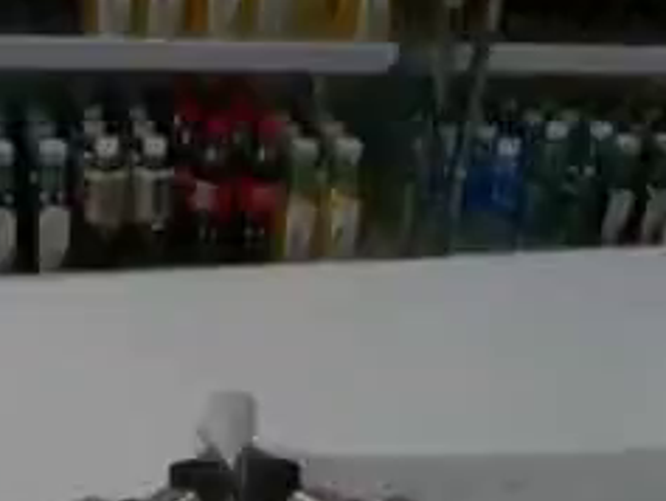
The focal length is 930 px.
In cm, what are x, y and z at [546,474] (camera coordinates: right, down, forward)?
(8.1, 8.7, 38.1)

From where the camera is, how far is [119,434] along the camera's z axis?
359 mm

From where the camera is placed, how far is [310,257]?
4.624 feet

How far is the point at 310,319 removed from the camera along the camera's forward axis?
466 mm

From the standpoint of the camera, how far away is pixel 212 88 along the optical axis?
139.2 cm

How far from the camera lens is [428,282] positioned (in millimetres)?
521

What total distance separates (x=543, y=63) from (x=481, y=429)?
107.0 cm

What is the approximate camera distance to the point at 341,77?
1495 millimetres

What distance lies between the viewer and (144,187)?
1238 mm

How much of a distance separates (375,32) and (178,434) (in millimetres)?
1016

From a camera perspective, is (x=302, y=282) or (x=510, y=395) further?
(x=302, y=282)

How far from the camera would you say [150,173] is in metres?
1.23

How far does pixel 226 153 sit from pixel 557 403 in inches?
35.49

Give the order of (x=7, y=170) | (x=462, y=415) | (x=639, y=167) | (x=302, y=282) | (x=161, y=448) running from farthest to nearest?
(x=639, y=167) → (x=7, y=170) → (x=302, y=282) → (x=462, y=415) → (x=161, y=448)

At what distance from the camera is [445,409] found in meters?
0.41

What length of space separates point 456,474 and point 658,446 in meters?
0.10

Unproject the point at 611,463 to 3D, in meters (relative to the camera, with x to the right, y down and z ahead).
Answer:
(0.108, 0.084, 0.392)

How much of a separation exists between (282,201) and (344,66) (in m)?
0.21

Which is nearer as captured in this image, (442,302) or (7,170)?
(442,302)

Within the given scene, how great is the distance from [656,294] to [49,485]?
36.3 cm

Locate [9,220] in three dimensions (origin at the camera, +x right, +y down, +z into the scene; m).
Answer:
(-0.430, -0.039, 1.183)

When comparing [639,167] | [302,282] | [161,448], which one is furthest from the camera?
[639,167]

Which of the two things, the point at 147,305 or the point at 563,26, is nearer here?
the point at 147,305
